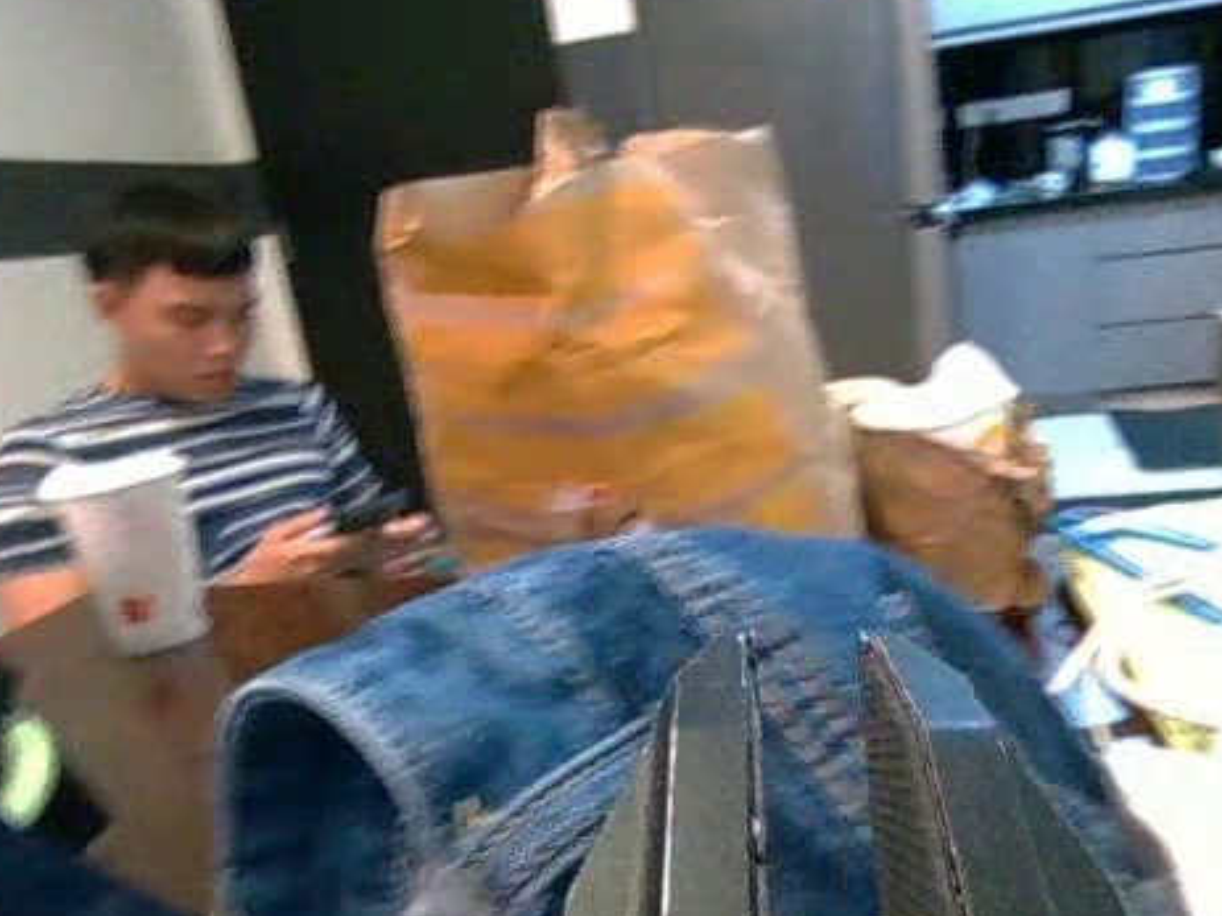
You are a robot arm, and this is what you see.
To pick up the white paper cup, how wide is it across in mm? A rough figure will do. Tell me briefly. Around 76 millimeters across.
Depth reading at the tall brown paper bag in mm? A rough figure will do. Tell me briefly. Roughly 381 millimeters.
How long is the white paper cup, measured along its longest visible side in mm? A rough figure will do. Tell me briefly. It's 126 millimeters long.
